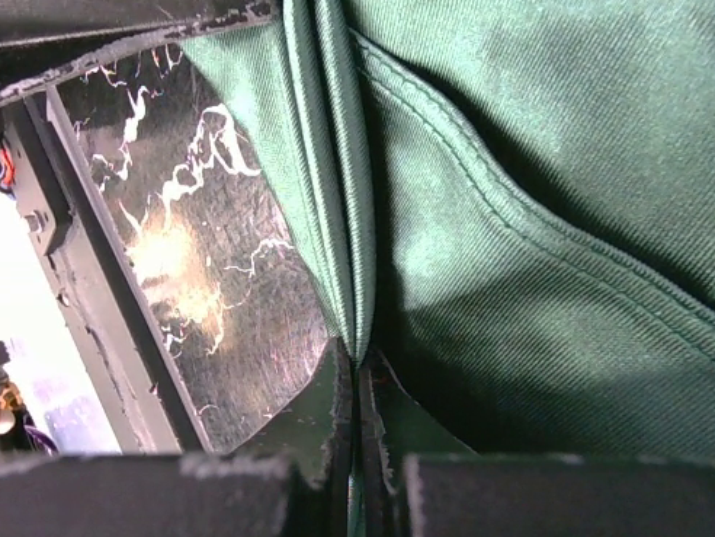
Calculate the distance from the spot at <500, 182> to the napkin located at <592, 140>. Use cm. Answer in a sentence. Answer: The distance separating the spot at <500, 182> and the napkin located at <592, 140> is roughly 1.6 cm.
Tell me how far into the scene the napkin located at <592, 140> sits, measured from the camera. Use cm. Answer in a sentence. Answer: The distance from the camera to the napkin located at <592, 140> is 8.8 cm.
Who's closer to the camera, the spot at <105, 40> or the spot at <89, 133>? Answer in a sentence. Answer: Of the spot at <105, 40> and the spot at <89, 133>, the shallower in depth is the spot at <105, 40>.
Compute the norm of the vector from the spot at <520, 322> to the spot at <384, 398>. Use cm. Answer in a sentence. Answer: Measured in 3D, the distance from the spot at <520, 322> to the spot at <384, 398> is 2.9 cm.
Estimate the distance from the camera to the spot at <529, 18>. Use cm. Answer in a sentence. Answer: The spot at <529, 18> lies at roughly 8.9 cm from the camera.
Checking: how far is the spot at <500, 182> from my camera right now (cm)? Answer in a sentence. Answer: As far as I can tell, the spot at <500, 182> is 9.7 cm from the camera.
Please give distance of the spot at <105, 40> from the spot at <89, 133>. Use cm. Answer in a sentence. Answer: The spot at <105, 40> and the spot at <89, 133> sit about 16.3 cm from each other.
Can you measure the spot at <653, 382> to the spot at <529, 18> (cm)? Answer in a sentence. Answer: The direct distance between the spot at <653, 382> and the spot at <529, 18> works out to 6.1 cm.
